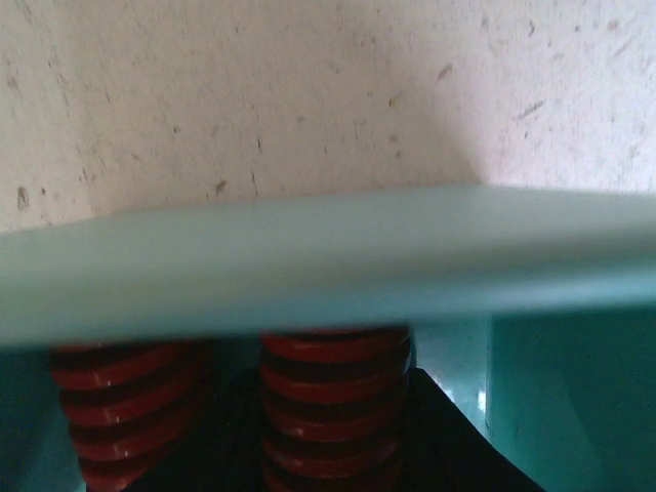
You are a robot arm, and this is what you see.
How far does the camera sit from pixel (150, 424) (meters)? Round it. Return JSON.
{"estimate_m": 0.07}
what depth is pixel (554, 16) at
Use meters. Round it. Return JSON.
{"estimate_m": 0.08}
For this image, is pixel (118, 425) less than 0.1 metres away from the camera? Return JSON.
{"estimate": true}
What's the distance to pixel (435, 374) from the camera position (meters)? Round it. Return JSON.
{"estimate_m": 0.10}
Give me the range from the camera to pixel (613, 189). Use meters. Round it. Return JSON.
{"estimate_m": 0.09}
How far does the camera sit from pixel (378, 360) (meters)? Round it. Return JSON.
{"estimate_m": 0.07}
